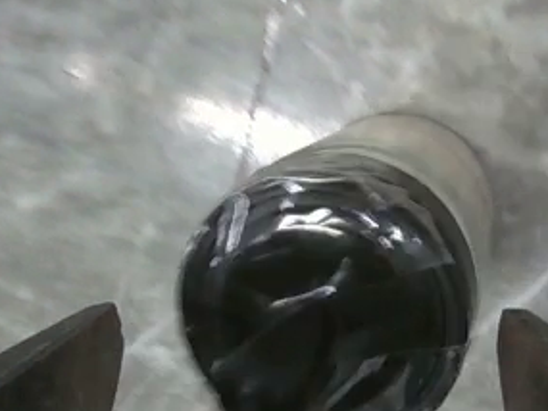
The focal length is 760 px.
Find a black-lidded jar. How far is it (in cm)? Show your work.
Position in the image: (327, 277)
Edge pixels: (190, 247), (476, 304)
Apparent size = √((476 − 190)² + (304 − 247)²) = 292 px
Real size ≈ 6.0 cm
Distance from the camera = focal length × real size / apparent size = 760 × 6.0 / 292 = 15.6 cm
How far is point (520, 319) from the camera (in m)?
0.133
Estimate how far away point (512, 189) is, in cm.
24.7
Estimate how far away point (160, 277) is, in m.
0.291
